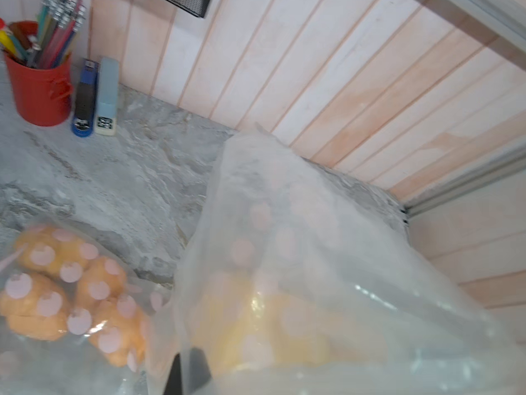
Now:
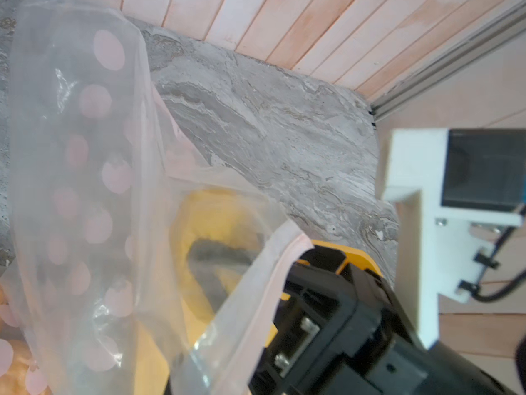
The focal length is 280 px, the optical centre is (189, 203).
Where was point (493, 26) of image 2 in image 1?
[505, 157]
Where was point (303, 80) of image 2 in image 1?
[340, 177]
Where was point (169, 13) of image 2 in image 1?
[242, 122]
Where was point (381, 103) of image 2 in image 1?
[413, 205]
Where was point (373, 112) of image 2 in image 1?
[405, 211]
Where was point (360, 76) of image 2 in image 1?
[391, 180]
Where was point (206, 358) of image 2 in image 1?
moved
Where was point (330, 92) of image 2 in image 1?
[364, 190]
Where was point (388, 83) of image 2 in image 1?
[418, 189]
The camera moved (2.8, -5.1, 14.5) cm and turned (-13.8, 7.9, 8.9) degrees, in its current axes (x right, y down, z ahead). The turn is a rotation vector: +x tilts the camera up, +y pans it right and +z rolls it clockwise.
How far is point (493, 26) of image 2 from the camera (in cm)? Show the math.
Match in image 1: (505, 157)
Lens distortion: small, but non-square pixels can throw off triangulation
Depth by eye ≈ 49.0 cm
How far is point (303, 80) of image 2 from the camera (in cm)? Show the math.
Match in image 1: (340, 177)
Lens distortion: small, but non-square pixels can throw off triangulation
Depth by eye ≈ 55.7 cm
